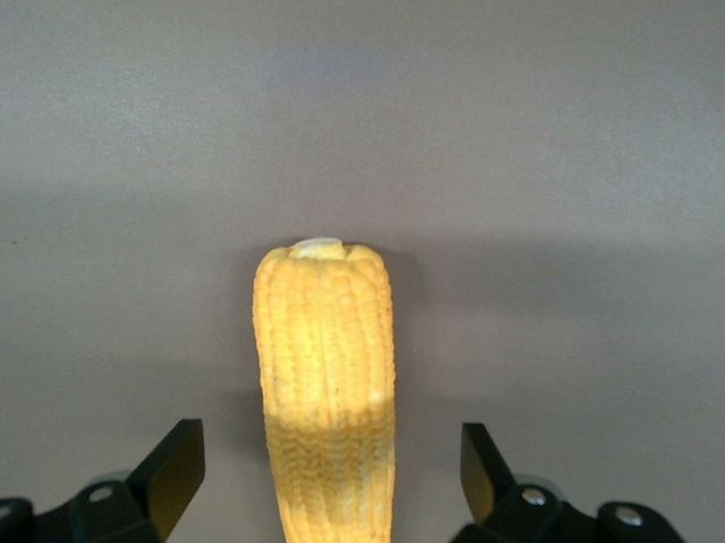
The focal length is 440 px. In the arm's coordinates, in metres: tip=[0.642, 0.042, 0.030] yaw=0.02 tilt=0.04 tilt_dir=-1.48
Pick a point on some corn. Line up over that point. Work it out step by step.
Corn: at (323, 304)
Spot straight below the gripper: (336, 432)
Gap right in the image ~ -0.003 m
Gap up in the image ~ 0.052 m
Image right, in the arm's axes = (cos(yaw), sin(yaw)) = (cos(0.02), sin(0.02)) = (1.000, 0.020)
Image up, in the arm's axes = (-sin(yaw), cos(yaw)) = (-0.020, 1.000)
Move = gap right * image right + gap up * image up = -0.003 * (1.000, 0.020) + 0.052 * (-0.020, 1.000) = (-0.004, 0.052) m
Goal = tip + move = (0.642, 0.042) + (-0.004, 0.052) = (0.638, 0.094) m
Length of the move = sqrt((-0.004)**2 + 0.052**2) = 0.052 m
Lined up already (within 0.02 m)? 0.052 >= 0.02, so no
